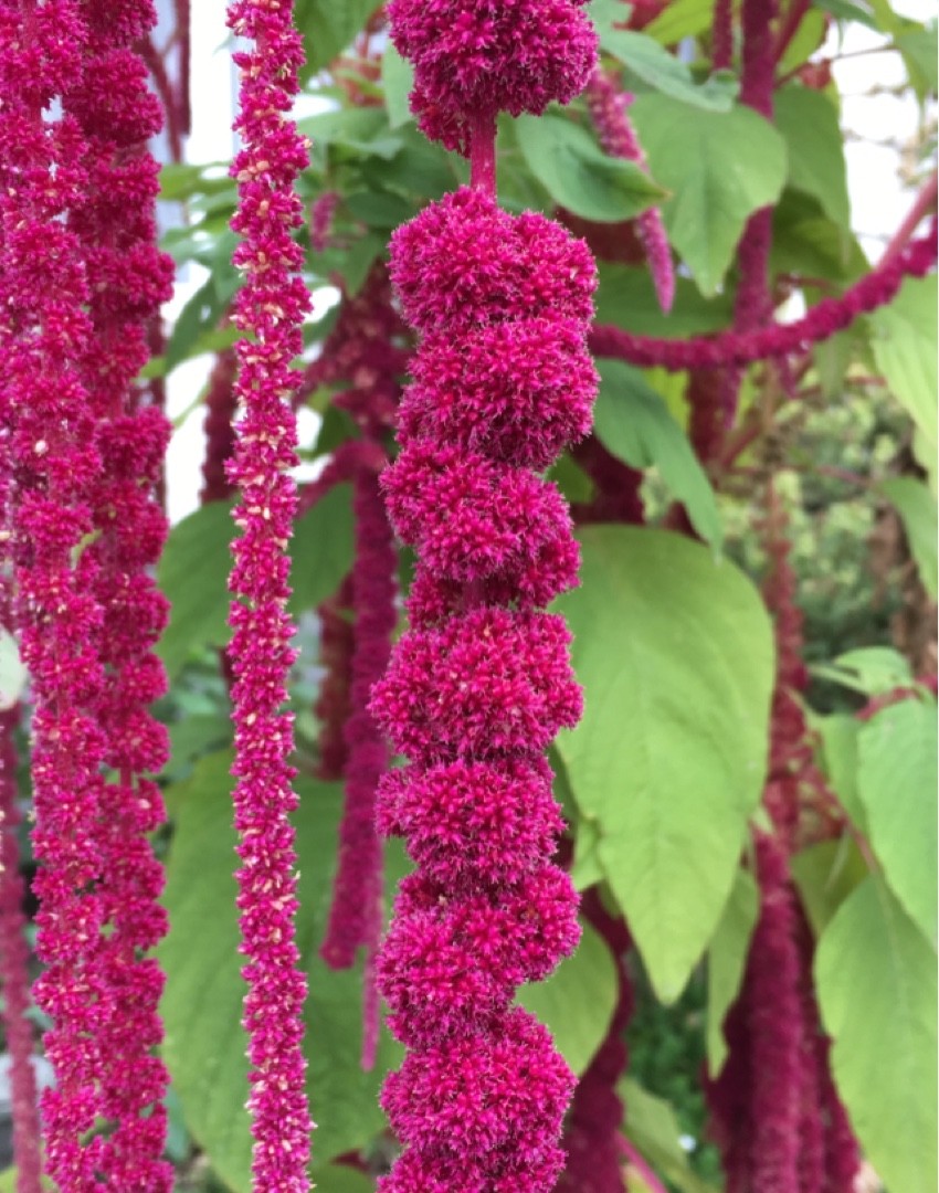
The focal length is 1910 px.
Input: How much jaw opening does the reddish stem at [482, 151] require (centimetres)?
Output: 0.5 cm
Input: What width must the gripper clear to close on the drooping flower tassel at [630, 150] (centimetres)?
Output: 1.1 cm
Input: The reddish stem at [482, 151] is how far from the camera (centimetres)?
Output: 37.2 cm
